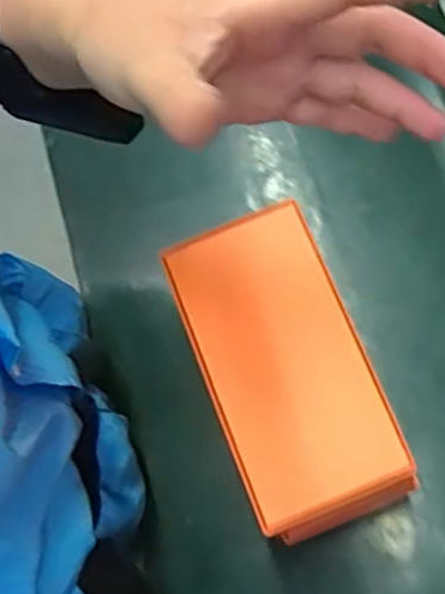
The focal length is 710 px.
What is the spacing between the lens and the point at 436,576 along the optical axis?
1.644 ft

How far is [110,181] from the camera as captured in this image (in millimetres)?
711

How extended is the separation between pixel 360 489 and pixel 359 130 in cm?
18.7

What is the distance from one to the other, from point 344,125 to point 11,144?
0.461 meters

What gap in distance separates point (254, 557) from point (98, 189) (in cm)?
37.9

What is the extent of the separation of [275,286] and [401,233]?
0.710 feet

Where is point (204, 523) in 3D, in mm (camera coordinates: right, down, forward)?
(-13, 178, 554)

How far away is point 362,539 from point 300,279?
0.230 meters

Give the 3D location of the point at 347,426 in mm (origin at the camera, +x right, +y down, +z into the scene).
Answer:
(70, 73, 388)

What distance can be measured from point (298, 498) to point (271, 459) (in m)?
0.027

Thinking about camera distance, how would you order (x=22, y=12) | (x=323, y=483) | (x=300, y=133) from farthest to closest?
(x=300, y=133), (x=323, y=483), (x=22, y=12)

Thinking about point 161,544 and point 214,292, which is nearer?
point 214,292

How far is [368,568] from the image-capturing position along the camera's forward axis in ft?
1.692

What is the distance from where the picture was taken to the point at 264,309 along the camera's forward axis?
42.6 centimetres

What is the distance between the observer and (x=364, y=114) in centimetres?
31.4

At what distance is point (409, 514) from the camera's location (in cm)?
52.3

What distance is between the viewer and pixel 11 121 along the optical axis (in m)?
0.699

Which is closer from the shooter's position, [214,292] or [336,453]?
[336,453]

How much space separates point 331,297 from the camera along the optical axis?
41.6cm

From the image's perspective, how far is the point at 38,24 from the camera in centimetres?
30.4

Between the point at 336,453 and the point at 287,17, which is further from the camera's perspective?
the point at 336,453

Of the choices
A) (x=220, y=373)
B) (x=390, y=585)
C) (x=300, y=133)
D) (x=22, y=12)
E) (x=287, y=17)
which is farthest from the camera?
(x=300, y=133)

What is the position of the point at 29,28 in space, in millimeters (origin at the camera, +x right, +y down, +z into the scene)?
(-75, -106, 309)
